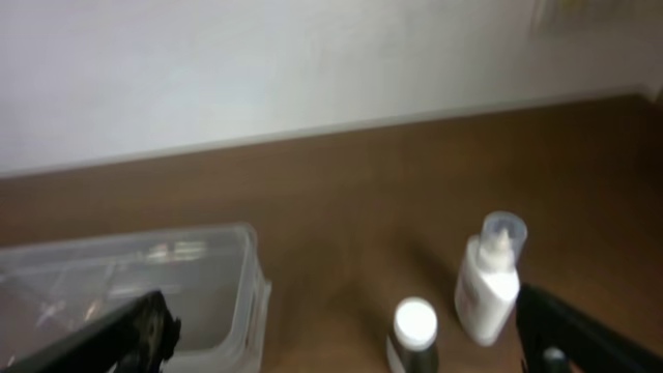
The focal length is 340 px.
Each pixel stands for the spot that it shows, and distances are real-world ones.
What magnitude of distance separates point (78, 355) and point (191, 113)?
1.980ft

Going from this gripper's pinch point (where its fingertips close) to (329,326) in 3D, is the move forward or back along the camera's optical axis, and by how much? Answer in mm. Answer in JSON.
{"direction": "forward", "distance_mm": 259}

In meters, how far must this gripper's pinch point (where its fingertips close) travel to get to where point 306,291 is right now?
0.306

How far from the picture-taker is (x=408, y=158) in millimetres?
532

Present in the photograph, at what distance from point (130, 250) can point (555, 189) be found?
1.753 ft

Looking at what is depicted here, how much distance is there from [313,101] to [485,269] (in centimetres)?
42.9

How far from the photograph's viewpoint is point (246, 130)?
2.096ft

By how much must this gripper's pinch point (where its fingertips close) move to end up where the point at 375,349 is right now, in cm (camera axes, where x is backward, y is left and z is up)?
(-23.7, -4.7, -12.8)

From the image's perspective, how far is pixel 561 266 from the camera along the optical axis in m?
0.368

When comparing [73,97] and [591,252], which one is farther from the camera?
[73,97]

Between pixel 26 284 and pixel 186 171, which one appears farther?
pixel 186 171

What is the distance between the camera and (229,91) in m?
0.585

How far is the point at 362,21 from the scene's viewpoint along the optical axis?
519 millimetres

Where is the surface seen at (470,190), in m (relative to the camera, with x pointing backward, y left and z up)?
(-0.466, -0.198, -0.007)

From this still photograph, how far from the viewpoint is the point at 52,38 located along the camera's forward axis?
0.511m

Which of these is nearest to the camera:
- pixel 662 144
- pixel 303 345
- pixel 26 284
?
pixel 303 345

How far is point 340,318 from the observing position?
359 mm

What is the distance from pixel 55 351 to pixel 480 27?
2.030 feet

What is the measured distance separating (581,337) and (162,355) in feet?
0.335

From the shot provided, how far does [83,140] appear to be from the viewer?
0.636 meters

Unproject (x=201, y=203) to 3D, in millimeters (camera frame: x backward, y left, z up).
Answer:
(-514, 194, -28)

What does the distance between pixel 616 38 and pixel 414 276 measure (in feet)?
1.763

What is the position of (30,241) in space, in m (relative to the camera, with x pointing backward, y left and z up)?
(-0.513, 0.459, -0.087)

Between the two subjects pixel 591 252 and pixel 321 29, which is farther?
pixel 321 29

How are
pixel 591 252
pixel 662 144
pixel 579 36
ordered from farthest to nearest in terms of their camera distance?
1. pixel 579 36
2. pixel 662 144
3. pixel 591 252

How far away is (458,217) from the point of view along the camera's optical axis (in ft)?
1.430

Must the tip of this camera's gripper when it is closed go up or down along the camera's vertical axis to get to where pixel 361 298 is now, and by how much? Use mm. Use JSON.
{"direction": "down", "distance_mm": 91}
